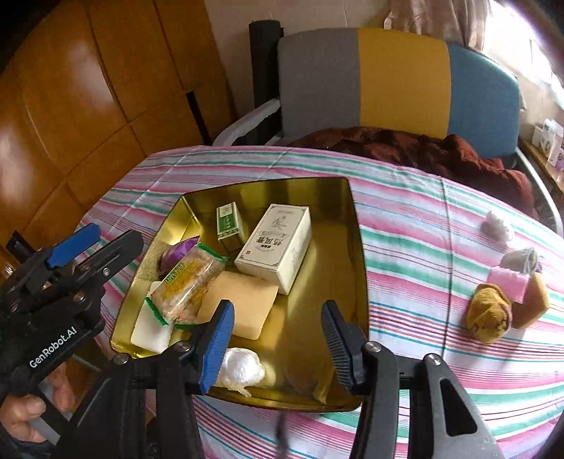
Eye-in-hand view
Is point (376, 172) farther from the camera than the white box seen at (279, 244)? Yes or no?
Yes
Find the distance between the cracker pack seen at (192, 282) and the yellow sponge seen at (243, 304). A rough figure will do. Say it as you would aloud.
Three inches
Is the cracker pack seen at (192, 282) more than 4.5 inches from where the picture was taken? Yes or no?
Yes
Camera distance of the gold tin tray seen at (360, 247)? A rough figure will do. Say it as you would aloud.
Eight inches
So how far away from us is the small green box seen at (229, 222) in this picture? A rough figure will do. Say it as you would aloud.
Twelve inches
